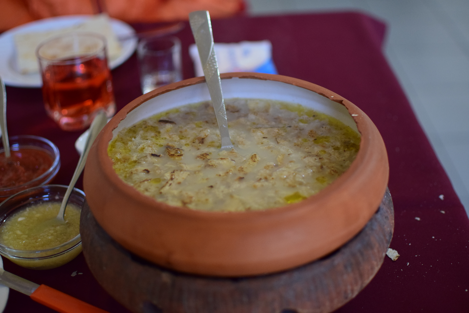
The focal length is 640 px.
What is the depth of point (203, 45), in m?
0.52
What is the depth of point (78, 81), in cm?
71.6
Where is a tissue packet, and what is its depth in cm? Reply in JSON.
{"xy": [238, 57], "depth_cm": 81.4}
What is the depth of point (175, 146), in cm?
52.6
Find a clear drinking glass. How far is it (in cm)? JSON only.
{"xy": [75, 78], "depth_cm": 71.2}
